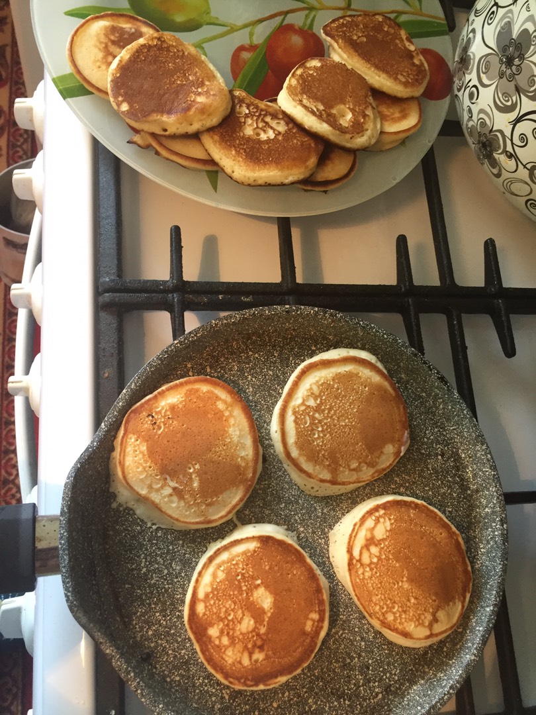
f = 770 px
The 3D distance between the stack of pancakes near [244, 121] and the golden brown pancake near [256, 607] comes to 30.1 centimetres.
The white stove knob near [28, 384] sits 51.0 centimetres from the camera.
Comparing the golden brown pancake near [256, 607] with pixel [255, 2], the object at greater depth is pixel [255, 2].
Relative to the camera, the stack of pancakes sits at a depth of 50.1 centimetres.
The straight-line distance between the white stove knob near [28, 384] and pixel [148, 114] is 19.1 centimetres.
